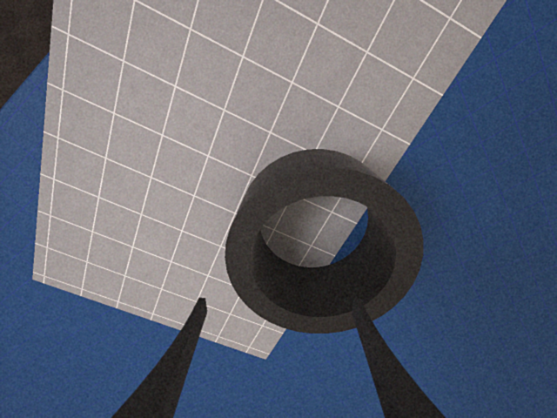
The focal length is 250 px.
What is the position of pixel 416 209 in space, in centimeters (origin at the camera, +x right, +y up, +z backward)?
(9.4, 0.0, -16.9)

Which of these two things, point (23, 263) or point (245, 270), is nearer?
point (245, 270)

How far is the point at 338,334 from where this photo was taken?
21.9 cm

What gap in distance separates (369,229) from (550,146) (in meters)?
0.117

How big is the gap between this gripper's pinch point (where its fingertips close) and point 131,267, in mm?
146

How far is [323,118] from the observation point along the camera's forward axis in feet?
0.485

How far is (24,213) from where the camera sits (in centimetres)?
18.0

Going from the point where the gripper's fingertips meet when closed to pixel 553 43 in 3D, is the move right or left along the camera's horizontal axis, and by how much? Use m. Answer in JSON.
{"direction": "right", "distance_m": 0.144}

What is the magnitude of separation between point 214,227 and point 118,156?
7.7cm

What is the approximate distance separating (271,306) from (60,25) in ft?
0.630

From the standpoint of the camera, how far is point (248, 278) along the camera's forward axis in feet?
0.448

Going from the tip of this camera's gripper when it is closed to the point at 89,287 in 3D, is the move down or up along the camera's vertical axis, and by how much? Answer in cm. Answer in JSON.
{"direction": "down", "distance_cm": 2.4}

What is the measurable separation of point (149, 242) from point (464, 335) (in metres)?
0.272

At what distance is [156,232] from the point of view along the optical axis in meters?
0.183

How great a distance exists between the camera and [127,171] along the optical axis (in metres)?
0.164

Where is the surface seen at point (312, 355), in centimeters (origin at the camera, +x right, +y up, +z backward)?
(3.2, -13.6, -23.0)

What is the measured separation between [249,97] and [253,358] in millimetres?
224

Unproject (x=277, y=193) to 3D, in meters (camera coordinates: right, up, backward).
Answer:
(-0.001, 0.007, -0.117)

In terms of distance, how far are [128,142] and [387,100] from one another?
6.28 inches

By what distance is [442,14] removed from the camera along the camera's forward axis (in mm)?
126

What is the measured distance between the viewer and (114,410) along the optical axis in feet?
0.902

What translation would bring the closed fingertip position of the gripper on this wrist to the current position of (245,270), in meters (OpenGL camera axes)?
(-0.018, 0.008, -0.027)

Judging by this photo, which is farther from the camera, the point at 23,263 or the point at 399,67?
the point at 23,263

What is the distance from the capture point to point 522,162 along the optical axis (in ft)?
0.508

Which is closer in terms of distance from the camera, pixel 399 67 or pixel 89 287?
pixel 399 67
